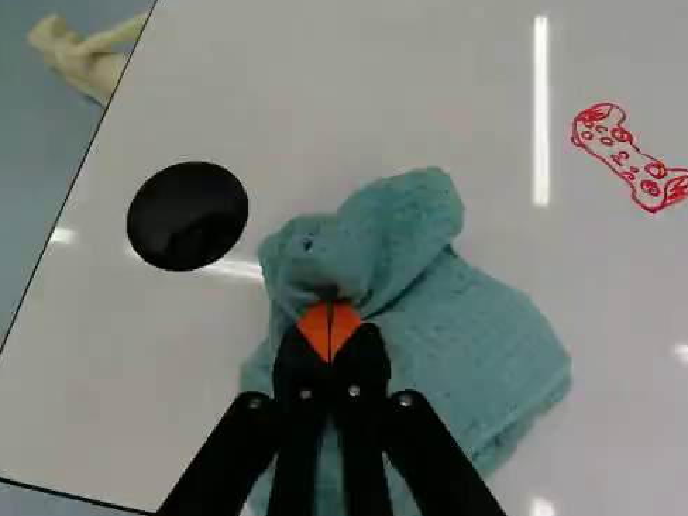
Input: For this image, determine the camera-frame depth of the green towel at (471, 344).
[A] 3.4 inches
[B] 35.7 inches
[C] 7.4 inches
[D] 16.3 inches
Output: [C]
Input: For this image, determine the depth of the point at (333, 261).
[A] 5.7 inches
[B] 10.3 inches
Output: [A]
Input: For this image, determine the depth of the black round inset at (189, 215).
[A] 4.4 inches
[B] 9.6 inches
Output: [B]
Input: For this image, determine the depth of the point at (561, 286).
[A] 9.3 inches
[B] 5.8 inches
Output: [A]
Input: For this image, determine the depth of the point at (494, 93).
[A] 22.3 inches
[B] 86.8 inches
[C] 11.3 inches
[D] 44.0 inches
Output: [C]
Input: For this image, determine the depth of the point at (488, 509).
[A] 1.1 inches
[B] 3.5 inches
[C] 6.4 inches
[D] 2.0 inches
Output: [B]
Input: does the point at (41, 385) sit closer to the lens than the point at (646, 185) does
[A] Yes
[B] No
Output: [A]
